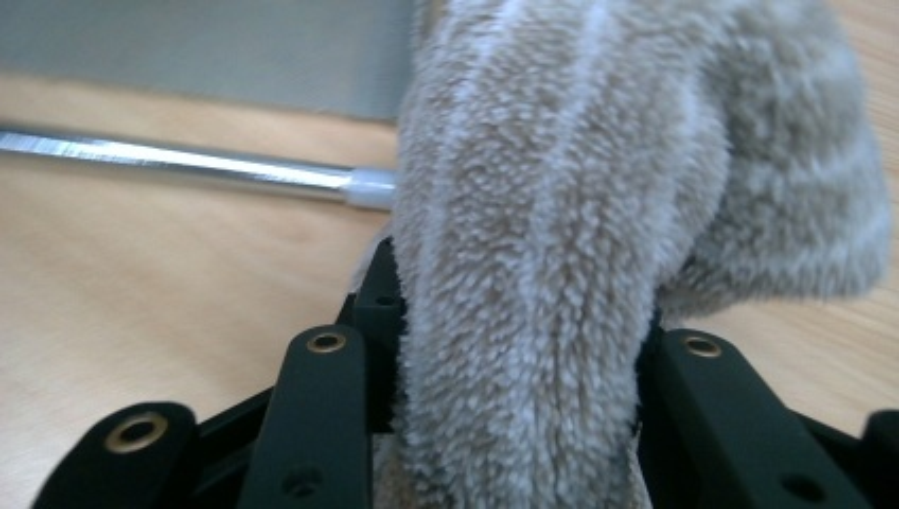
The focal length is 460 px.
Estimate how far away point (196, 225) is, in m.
0.129
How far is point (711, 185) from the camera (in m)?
0.071
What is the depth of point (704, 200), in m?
0.072
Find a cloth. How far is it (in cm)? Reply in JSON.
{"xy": [562, 213], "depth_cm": 6.7}
